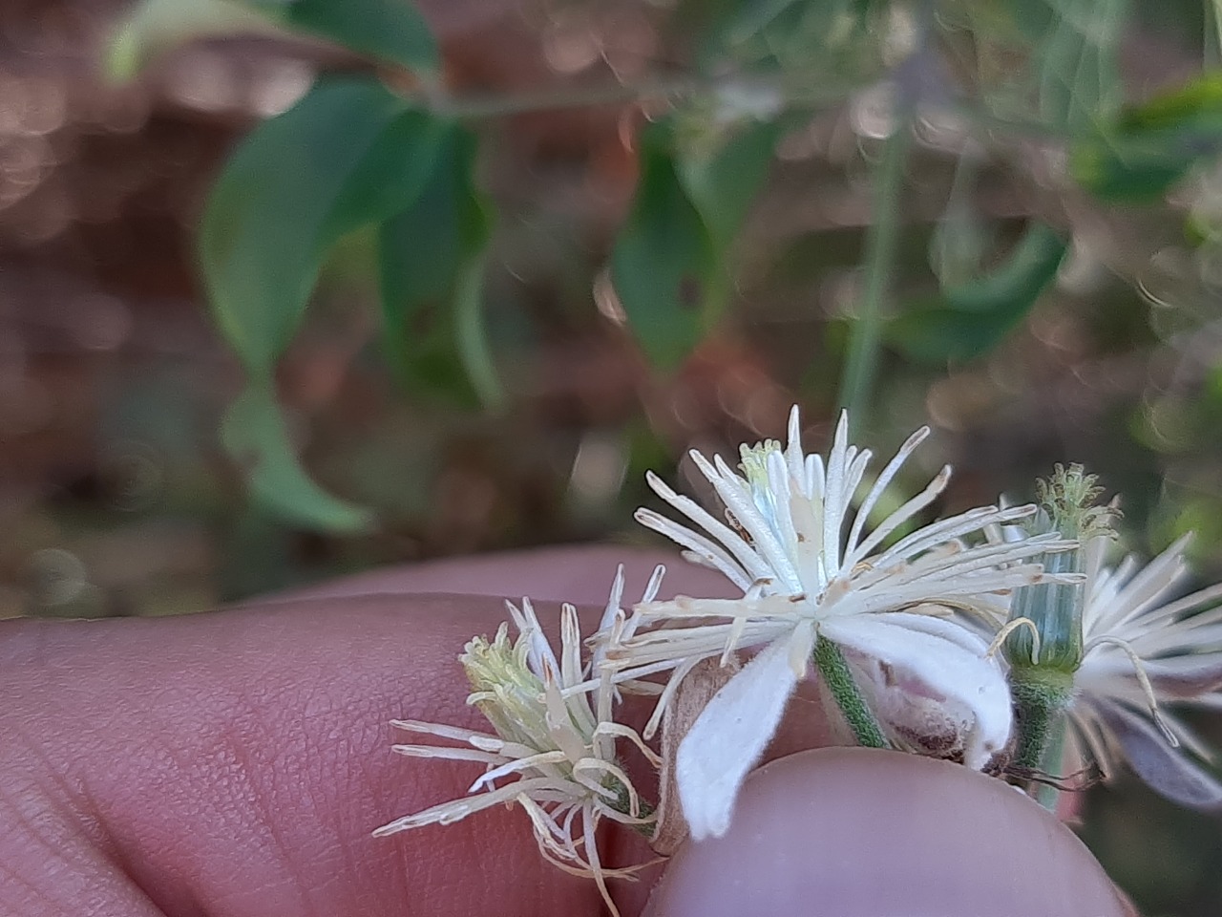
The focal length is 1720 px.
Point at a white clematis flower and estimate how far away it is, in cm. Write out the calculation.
Position in the image: (824, 603)
Endpoints: (619, 672), (1073, 544)
Apparent span = √((1073 - 619)² + (672 - 544)²) = 472 px
Physical span ≈ 2.0 cm
Distance from the camera = focal length · physical span / apparent span = 1720 · 2.0 / 472 = 7.3 cm
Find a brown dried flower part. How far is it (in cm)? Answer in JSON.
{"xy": [671, 741], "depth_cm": 7.1}
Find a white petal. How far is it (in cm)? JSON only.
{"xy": [731, 740], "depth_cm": 6.7}
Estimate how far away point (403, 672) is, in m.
0.093
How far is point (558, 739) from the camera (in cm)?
7.4
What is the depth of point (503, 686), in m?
0.074
